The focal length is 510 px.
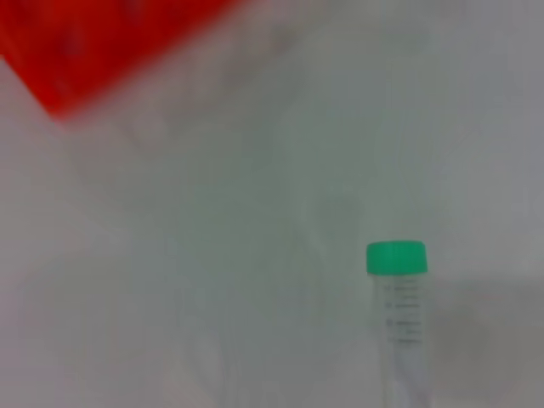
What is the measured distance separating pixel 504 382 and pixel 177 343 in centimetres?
14.6

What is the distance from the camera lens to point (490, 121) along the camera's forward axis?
280 mm

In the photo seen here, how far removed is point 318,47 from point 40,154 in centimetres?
15.4

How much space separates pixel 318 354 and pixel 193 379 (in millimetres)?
55

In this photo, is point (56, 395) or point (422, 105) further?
point (422, 105)

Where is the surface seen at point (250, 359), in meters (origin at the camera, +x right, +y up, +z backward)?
(-0.012, -0.068, -0.226)

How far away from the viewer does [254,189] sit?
25.3cm

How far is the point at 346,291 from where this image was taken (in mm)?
240

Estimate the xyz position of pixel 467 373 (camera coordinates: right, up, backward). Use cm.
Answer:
(8.4, -7.5, -23.1)

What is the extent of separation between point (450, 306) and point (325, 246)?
64 mm

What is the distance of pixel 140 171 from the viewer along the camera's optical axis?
0.823 ft

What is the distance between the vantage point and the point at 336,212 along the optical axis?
9.95 inches

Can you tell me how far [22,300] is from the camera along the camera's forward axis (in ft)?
0.745

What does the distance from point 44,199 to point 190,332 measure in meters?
0.093

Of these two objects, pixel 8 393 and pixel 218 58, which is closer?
pixel 8 393

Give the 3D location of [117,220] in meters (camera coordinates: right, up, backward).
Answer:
(-0.075, -0.007, -0.242)

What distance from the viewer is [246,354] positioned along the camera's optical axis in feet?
0.745

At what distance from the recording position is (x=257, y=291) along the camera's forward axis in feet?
0.776

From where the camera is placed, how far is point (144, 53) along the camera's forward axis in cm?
26.5

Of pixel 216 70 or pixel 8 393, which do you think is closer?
pixel 8 393

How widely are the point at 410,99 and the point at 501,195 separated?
0.069 m
